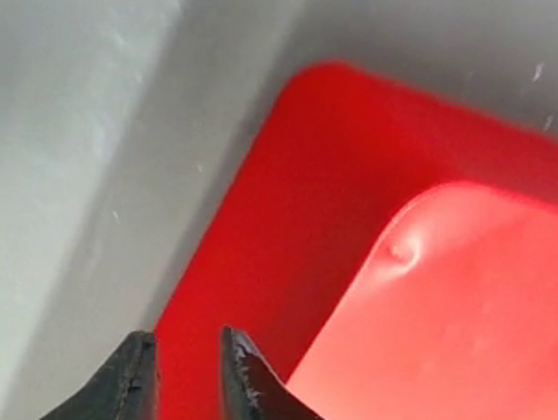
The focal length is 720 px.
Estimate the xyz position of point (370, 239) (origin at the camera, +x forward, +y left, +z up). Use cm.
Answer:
(14.1, -1.7, -0.6)

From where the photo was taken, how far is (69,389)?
233mm

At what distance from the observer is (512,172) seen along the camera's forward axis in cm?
17.4

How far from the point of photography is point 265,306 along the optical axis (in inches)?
6.61

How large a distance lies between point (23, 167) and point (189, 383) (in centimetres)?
7.2

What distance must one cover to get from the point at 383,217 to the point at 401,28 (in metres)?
0.075

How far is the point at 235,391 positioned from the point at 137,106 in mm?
95

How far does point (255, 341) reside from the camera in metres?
0.167

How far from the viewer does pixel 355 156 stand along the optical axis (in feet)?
0.514

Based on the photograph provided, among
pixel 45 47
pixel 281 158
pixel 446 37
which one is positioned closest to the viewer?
pixel 45 47

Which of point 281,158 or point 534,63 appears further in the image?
point 534,63

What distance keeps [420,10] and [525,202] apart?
63 mm

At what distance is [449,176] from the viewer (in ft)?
0.478

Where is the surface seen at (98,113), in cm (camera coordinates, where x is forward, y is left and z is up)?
(17.8, 4.5, 2.4)

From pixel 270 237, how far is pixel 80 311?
74mm

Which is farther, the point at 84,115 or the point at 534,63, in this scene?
the point at 534,63

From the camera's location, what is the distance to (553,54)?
222 mm

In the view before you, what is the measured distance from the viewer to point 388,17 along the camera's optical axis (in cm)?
19.3

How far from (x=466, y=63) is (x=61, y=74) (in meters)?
0.112

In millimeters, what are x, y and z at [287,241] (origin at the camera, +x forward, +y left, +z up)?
(168, -2, -7)

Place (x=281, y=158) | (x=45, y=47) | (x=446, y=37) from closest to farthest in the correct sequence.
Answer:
1. (x=45, y=47)
2. (x=281, y=158)
3. (x=446, y=37)

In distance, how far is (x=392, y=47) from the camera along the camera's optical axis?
0.654 feet
